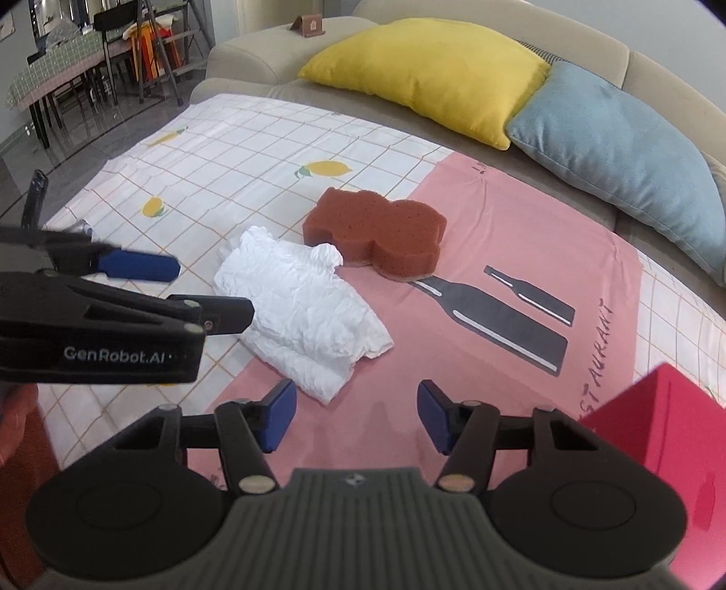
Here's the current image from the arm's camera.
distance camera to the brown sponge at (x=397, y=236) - 28.4 centimetres.
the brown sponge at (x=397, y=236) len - 12.0 centimetres.
